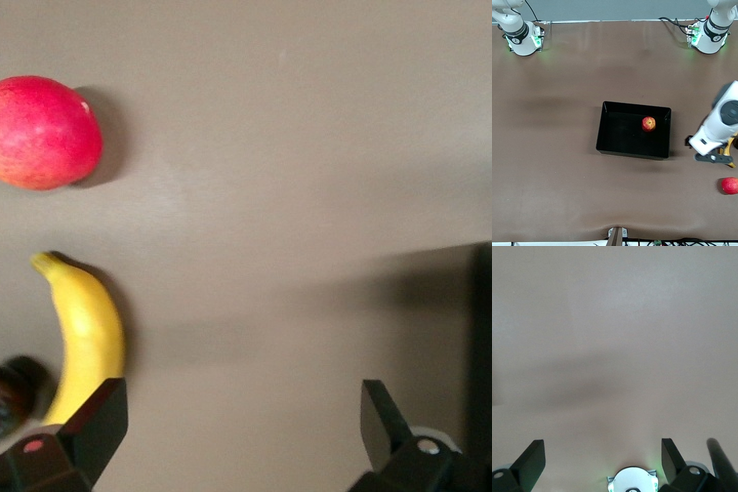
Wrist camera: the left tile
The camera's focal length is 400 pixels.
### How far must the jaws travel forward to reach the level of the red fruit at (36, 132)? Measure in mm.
89 mm

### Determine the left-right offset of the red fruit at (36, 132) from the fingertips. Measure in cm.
13.3 cm left

